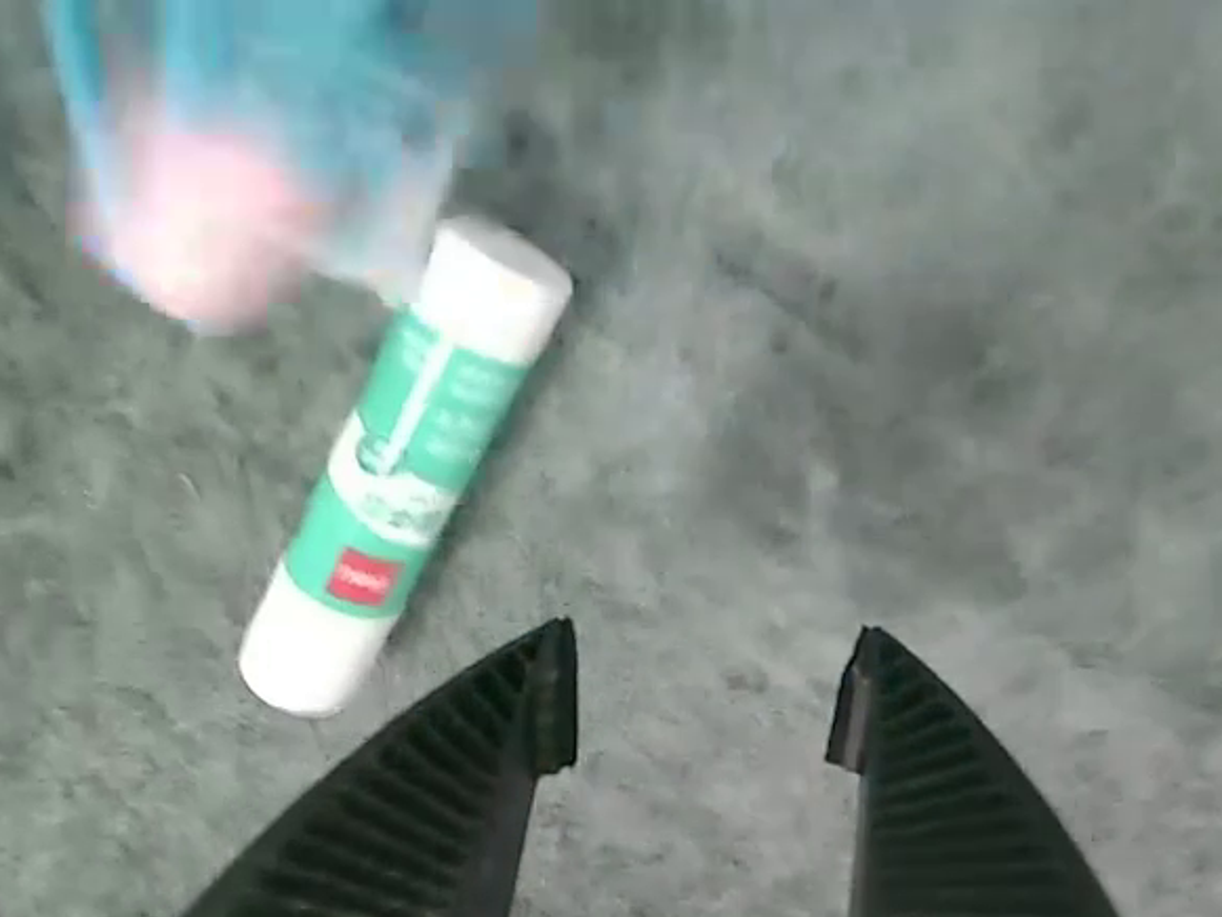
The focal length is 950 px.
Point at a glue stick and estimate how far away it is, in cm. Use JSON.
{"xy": [404, 476], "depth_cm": 13.7}
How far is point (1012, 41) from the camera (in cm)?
12.7
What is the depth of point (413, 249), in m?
0.141
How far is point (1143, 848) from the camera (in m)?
0.184
